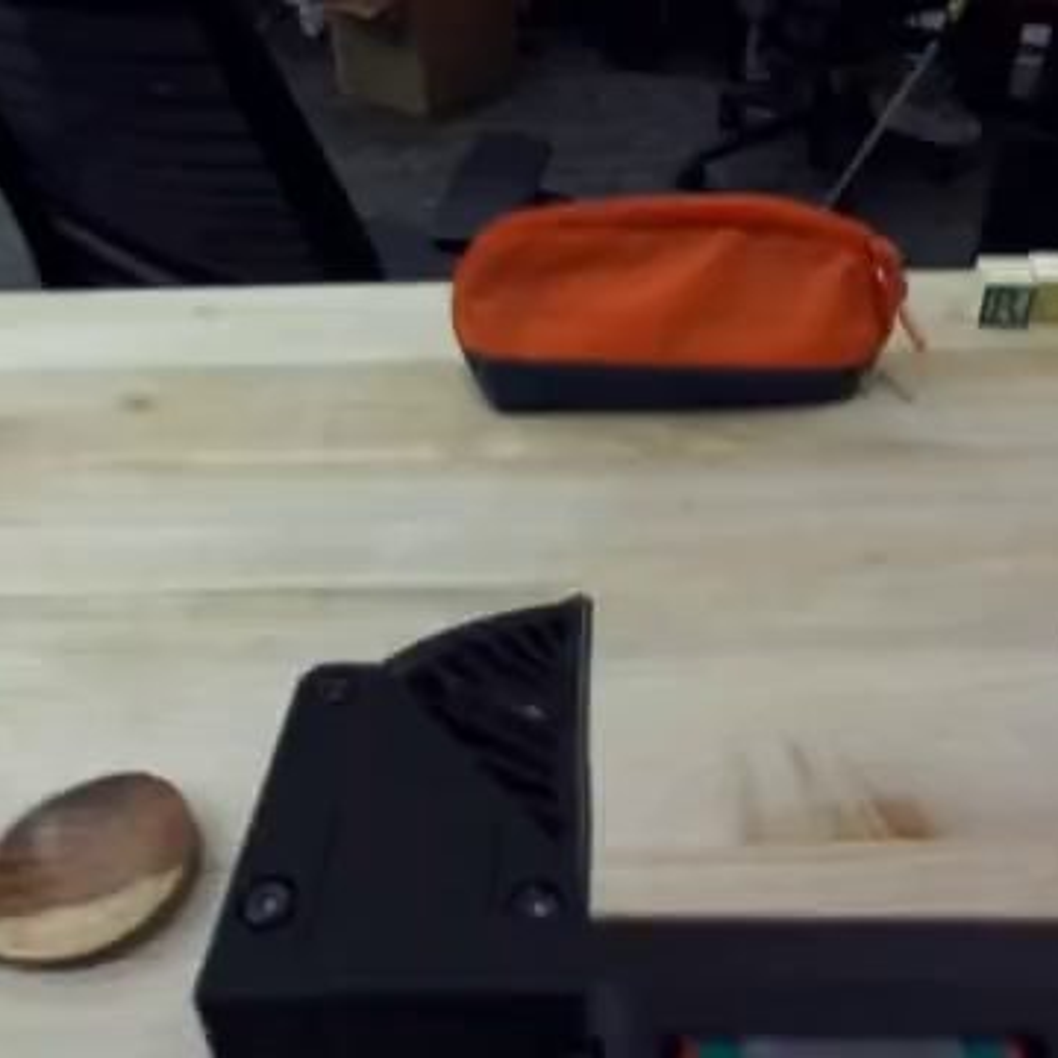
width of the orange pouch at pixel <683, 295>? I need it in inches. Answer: Probably around 4.4 in.
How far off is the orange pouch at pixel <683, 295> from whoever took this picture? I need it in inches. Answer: Roughly 21.8 in.
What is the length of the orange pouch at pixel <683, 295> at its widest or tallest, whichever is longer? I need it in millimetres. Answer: Estimated 239 mm.
